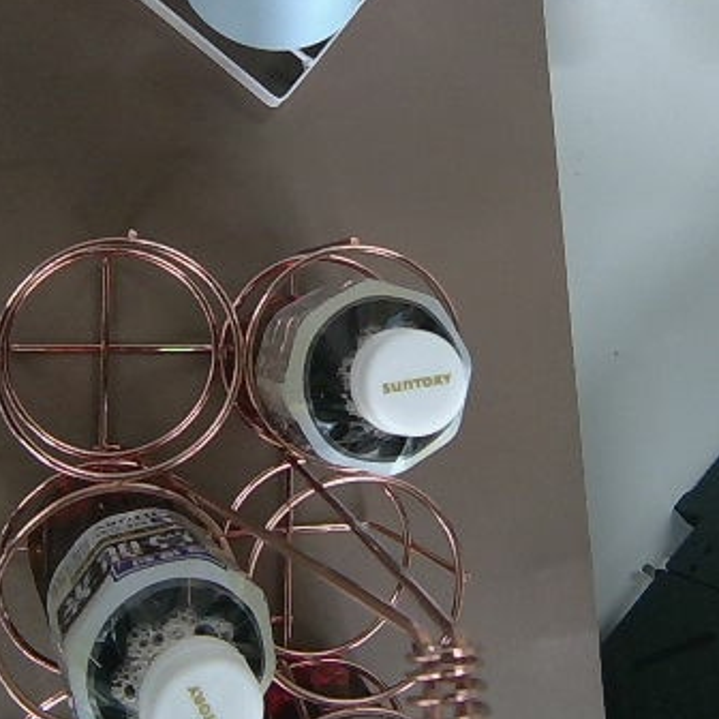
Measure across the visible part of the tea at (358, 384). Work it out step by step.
True size ≈ 5.8 cm
Endpoints: (339, 462), (383, 284)
Size in pixels = √((383 − 339)² + (462 − 284)²) = 183 px
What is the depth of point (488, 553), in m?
0.51
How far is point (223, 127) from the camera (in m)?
0.48
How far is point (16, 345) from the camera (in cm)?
44.7
